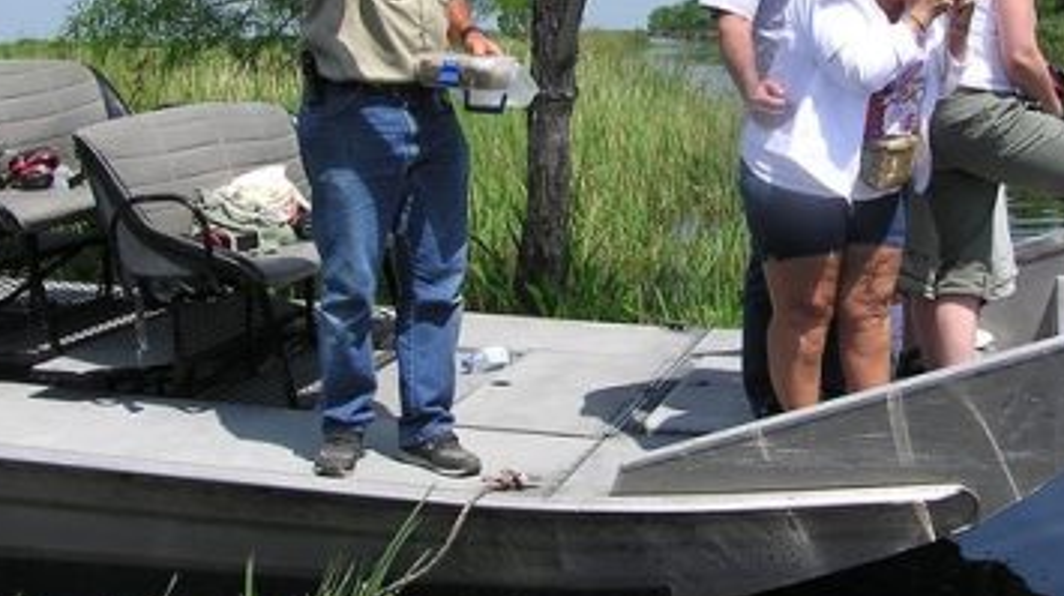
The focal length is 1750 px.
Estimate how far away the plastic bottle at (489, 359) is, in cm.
635.5
